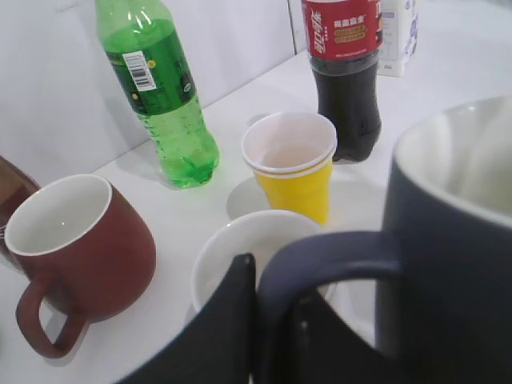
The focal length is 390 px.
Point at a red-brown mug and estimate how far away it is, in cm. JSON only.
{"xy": [77, 257], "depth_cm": 26.3}
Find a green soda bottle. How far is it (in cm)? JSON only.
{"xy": [159, 96], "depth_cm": 33.0}
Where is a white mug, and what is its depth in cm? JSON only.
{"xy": [220, 260], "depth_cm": 23.5}
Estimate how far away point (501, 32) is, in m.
0.503
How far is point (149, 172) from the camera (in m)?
0.439
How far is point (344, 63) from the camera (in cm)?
30.7
